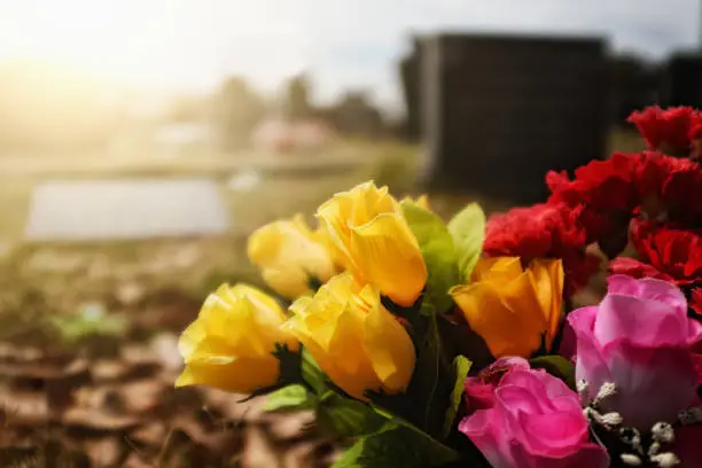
Query: Ignore everything else; how wide is the artificial flower near 639,350?
Result: 6.0 cm
Query: Ignore everything else; how wide is the yellow rose near 353,337?
Result: 4.3 cm
Query: Please estimate the real-world length of the red carnation near 543,239, taking its longest visible dimension.
Result: 6.3 cm
Query: Could you estimate how far the artificial flower near 639,350 is from the camera?
Result: 62.2 cm
